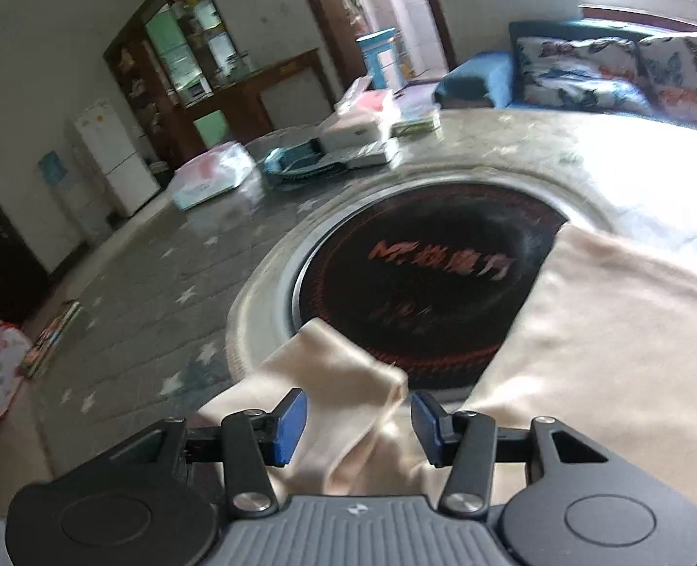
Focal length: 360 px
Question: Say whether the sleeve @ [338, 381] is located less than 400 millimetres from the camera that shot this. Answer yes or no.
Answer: yes

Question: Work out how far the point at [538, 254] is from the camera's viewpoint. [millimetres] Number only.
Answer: 227

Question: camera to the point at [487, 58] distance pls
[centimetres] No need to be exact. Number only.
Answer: 131

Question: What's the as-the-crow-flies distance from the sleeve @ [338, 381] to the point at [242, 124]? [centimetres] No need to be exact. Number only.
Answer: 251

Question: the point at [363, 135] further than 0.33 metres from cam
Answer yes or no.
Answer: yes

